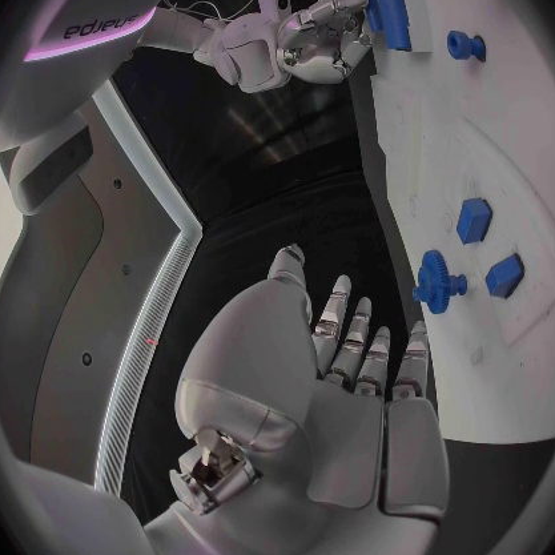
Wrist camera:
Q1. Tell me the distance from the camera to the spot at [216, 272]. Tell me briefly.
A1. The depth at the spot at [216, 272] is 113.1 centimeters.

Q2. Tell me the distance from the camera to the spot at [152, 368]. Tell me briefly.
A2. The depth at the spot at [152, 368] is 99.2 centimeters.

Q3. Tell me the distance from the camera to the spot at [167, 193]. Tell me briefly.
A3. The depth at the spot at [167, 193] is 119.2 centimeters.

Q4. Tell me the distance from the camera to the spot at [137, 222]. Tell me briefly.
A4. The depth at the spot at [137, 222] is 99.4 centimeters.

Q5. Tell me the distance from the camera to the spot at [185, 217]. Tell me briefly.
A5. The depth at the spot at [185, 217] is 139.2 centimeters.

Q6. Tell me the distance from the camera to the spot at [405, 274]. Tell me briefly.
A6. The depth at the spot at [405, 274] is 30.0 centimeters.

